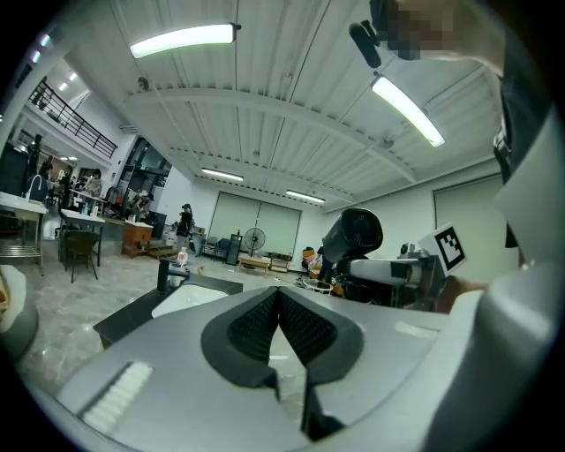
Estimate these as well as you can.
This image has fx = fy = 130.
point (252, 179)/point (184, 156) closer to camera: point (184, 156)
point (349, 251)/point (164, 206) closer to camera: point (349, 251)
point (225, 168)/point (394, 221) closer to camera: point (394, 221)
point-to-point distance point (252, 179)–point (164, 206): 3.59 metres
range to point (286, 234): 4.91 metres
